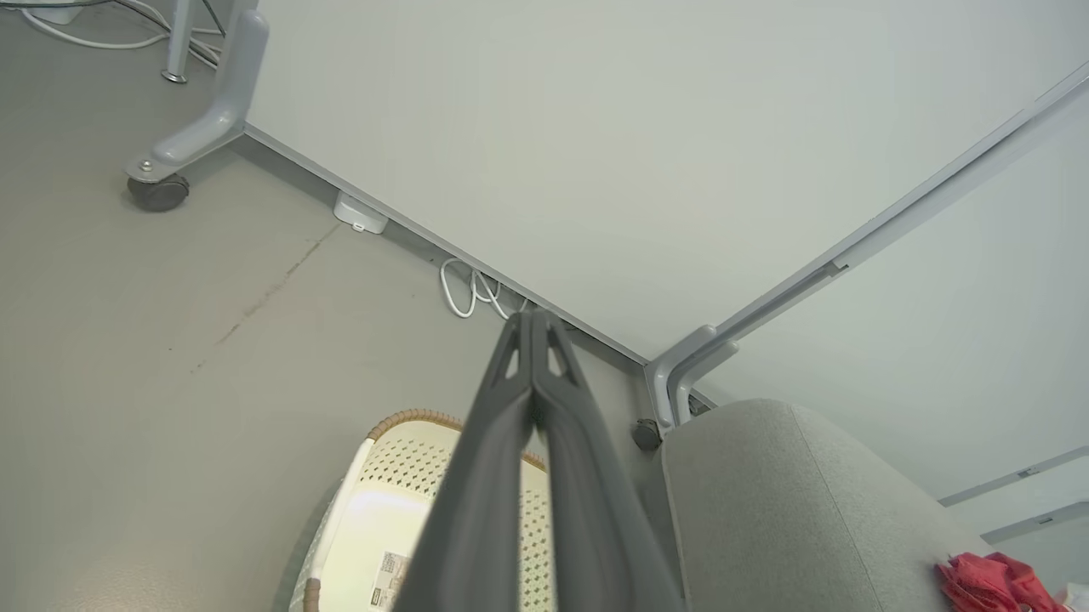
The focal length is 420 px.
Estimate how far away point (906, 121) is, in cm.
60.6
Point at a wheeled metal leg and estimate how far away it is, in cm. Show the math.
Position in the image: (213, 130)
Edges: (142, 207), (267, 37)
Size in pixels = sqrt((267 - 142)^2 + (207 - 37)^2) = 211 px
Physical size: about 28.9 cm
Depth = focal length * physical size / size in pixels = 420 * 28.9 / 211 = 57.5 cm
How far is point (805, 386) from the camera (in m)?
1.001
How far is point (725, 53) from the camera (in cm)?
56.4
